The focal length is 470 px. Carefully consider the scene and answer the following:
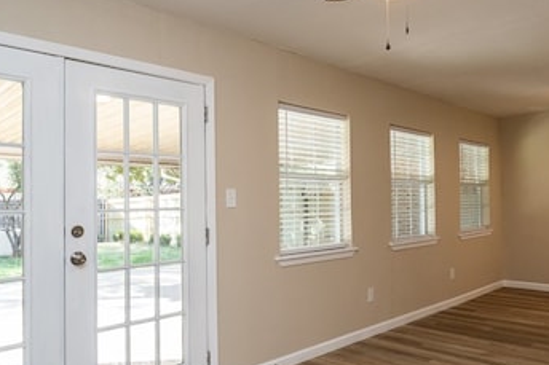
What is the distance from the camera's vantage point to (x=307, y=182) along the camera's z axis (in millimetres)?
4037

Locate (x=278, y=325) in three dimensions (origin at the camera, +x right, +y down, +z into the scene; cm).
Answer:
(4, 112, 363)

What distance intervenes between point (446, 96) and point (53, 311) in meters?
4.71

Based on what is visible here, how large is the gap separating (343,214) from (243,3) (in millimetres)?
2120

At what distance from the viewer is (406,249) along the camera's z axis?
195 inches

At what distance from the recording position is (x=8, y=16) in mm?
2451

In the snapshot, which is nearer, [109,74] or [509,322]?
[109,74]

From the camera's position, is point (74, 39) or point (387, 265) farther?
point (387, 265)

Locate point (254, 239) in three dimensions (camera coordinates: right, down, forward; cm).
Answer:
(-14, 43, 351)

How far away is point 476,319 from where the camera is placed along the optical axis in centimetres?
500

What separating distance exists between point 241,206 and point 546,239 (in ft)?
16.7

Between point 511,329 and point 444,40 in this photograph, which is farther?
point 511,329

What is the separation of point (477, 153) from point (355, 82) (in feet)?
9.82

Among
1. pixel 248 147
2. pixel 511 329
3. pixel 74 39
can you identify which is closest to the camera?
pixel 74 39

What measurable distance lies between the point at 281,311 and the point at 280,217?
28.9 inches

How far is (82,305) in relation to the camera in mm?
2630

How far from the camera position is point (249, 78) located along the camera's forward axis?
355cm

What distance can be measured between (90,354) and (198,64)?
1926mm

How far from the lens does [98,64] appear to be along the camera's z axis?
2754mm

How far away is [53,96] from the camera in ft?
8.44

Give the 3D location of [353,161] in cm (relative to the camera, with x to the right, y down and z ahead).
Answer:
(74, -19, 438)

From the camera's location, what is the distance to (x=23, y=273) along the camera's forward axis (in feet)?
8.04

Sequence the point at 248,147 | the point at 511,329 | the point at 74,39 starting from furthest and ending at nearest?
1. the point at 511,329
2. the point at 248,147
3. the point at 74,39
